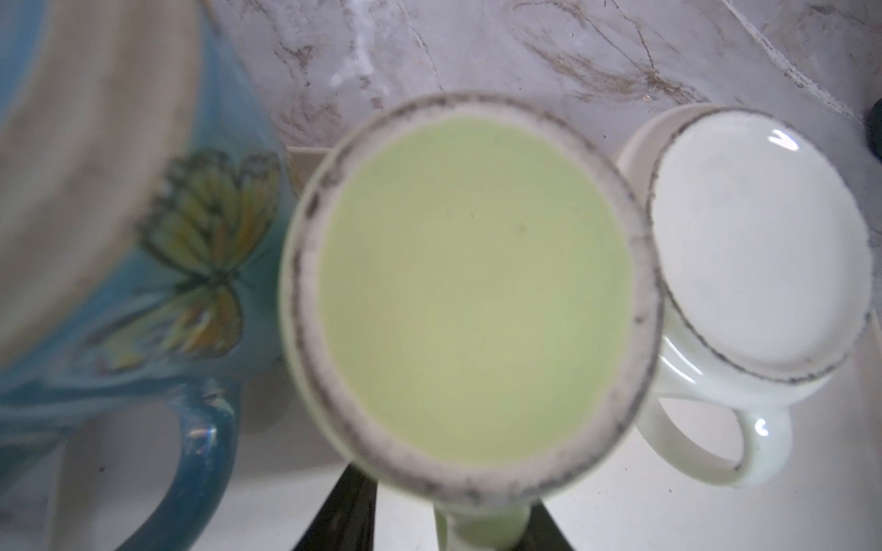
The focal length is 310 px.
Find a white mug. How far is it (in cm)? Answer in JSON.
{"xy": [758, 224], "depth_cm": 7.9}
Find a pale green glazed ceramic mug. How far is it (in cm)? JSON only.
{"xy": [494, 494], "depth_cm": 4.7}
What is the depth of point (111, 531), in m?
0.113
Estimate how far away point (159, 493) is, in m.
0.117
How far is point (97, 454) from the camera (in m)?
0.116
